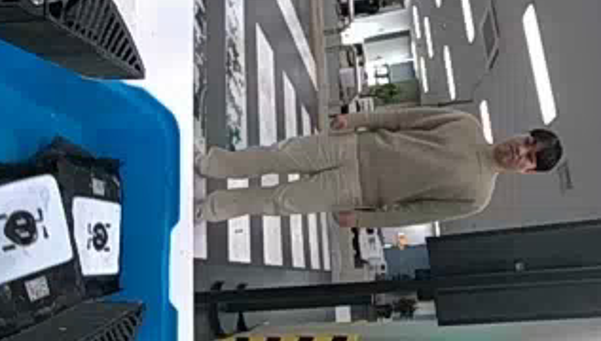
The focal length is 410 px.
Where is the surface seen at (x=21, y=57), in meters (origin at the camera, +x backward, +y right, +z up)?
(-0.305, -0.208, 0.084)

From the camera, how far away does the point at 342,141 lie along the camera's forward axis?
6.718 feet

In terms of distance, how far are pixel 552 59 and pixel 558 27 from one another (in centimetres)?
30.5

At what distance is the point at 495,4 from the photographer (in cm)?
539.3

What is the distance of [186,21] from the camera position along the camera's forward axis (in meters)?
0.677

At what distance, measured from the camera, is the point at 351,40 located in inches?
291.11

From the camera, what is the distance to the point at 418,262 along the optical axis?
10979 millimetres

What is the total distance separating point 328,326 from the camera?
2.482 metres

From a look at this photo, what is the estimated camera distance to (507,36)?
16.887 ft

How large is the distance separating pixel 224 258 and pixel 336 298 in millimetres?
1175

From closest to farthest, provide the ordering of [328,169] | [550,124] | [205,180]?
[328,169], [205,180], [550,124]

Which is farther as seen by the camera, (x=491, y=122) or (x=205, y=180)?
(x=491, y=122)

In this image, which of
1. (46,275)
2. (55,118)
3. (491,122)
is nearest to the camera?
(46,275)

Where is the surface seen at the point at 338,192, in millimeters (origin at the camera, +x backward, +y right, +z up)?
(-1999, 182, -107)

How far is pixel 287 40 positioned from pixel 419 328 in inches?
153.66

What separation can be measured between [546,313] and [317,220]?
439.2cm

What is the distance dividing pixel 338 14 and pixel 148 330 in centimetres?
750.9

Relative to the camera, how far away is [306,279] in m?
4.769

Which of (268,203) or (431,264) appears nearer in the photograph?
(431,264)

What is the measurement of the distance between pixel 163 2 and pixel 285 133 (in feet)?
12.646

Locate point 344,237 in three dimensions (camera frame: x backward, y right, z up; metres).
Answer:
(-7.270, 0.767, -1.195)

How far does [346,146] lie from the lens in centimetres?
203.2
